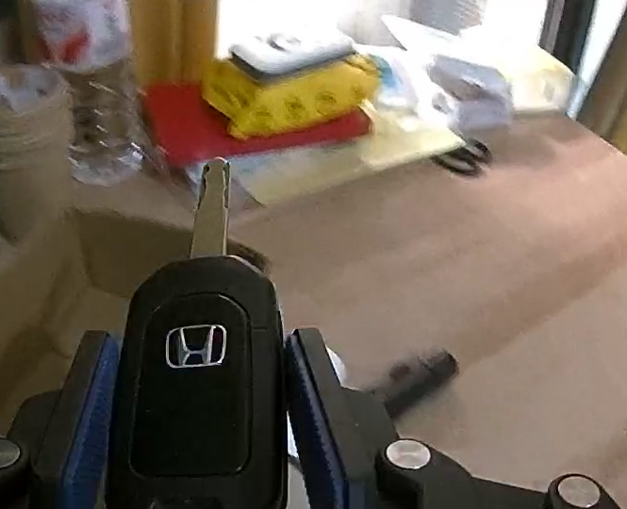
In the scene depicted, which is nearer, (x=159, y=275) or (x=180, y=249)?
(x=159, y=275)

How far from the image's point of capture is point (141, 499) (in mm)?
96

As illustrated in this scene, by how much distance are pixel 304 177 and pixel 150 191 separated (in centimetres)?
12.3

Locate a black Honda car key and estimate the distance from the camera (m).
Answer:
(198,396), 0.109 m

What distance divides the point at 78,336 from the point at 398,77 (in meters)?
0.379

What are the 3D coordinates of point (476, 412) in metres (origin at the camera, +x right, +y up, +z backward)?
(0.097, -0.092, -0.324)

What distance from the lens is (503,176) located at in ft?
1.646

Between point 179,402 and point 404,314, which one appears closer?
point 179,402

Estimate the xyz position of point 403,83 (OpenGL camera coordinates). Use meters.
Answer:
(0.090, 0.161, -0.540)

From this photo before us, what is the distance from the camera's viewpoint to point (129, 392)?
0.109 meters

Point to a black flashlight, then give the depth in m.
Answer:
(414, 372), 0.321 m

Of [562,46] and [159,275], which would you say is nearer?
[159,275]

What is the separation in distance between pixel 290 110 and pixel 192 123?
0.081m

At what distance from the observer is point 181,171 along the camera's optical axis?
46.0 centimetres

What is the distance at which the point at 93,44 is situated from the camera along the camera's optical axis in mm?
365

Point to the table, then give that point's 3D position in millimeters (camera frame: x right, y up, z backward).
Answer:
(585, 327), at (193, -54, -376)

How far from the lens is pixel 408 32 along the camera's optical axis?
555mm

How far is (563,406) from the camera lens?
0.328 meters

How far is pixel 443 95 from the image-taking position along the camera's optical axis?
0.538 m
